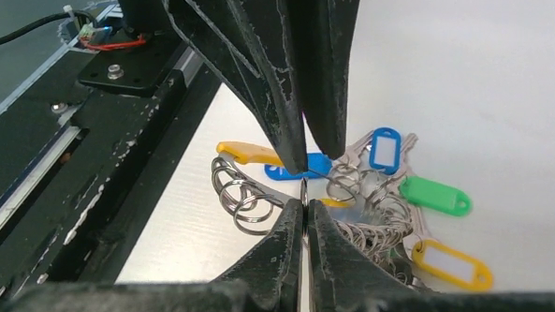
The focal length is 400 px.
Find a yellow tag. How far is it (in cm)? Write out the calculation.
Position in the image: (443, 261)
Edge pixels: (413, 247), (492, 284)
Apparent size = √((492 - 413)² + (284 - 247)²) = 87 px
True size ≈ 5.0 cm
Distance = focal length × true size / apparent size = 400 × 5.0 / 87 = 23.0 cm
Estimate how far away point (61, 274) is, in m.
0.244
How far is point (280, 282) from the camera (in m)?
0.076
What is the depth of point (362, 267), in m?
0.085
